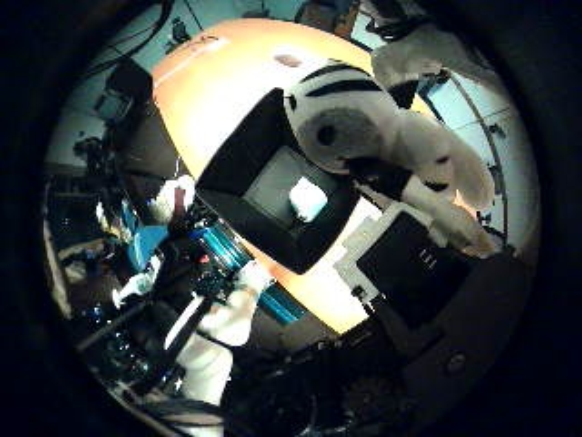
The camera is separated from the spot at pixel [328, 208] by 42 cm.
The spot at pixel [260, 314] appears at a camera distance of 134 cm.
The spot at pixel [310, 212] appears at a camera distance of 44 cm.
Out of the spot at pixel [248, 268] and the spot at pixel [244, 315], the one further from the camera is the spot at pixel [248, 268].
The distance from the camera to the spot at pixel [199, 146] is 53 cm.
The spot at pixel [291, 237] has a depth from the camera of 49 cm.
